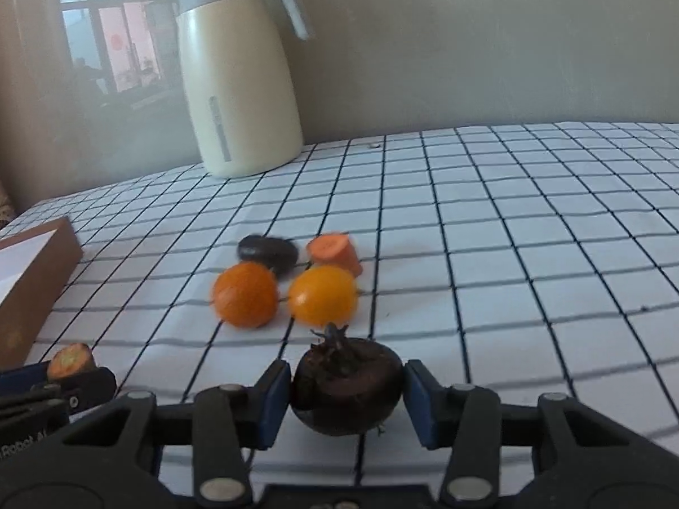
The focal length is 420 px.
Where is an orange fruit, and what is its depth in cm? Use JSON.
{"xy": [243, 293], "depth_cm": 22.3}
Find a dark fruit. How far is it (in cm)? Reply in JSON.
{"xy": [346, 384], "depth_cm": 12.6}
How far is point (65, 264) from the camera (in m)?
0.332
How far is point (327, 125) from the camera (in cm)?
55.3
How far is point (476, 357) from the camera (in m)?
0.191
